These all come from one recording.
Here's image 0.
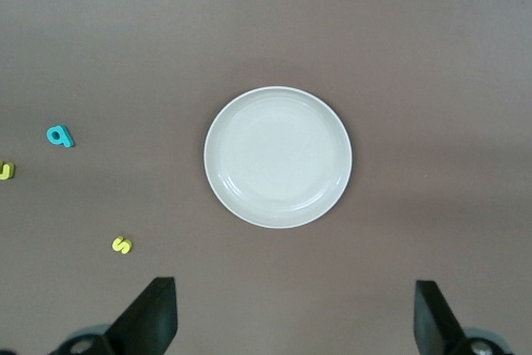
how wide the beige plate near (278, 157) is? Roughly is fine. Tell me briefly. Side to side, the width of the beige plate near (278, 157) is about 20cm.
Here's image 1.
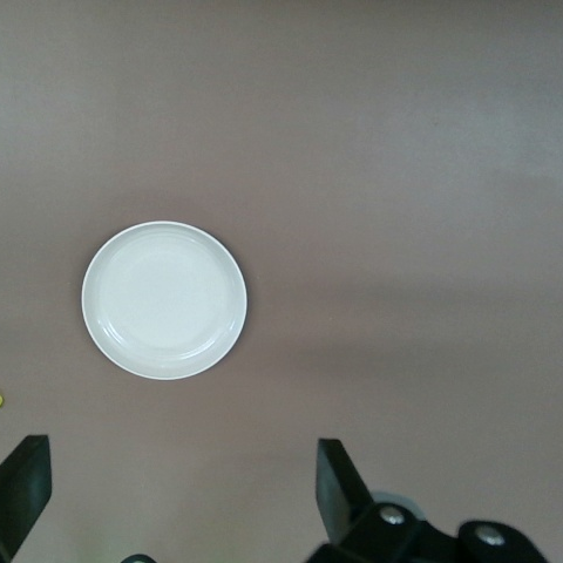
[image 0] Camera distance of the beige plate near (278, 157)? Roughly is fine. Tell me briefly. The z-distance from the camera to the beige plate near (278, 157) is 57cm.
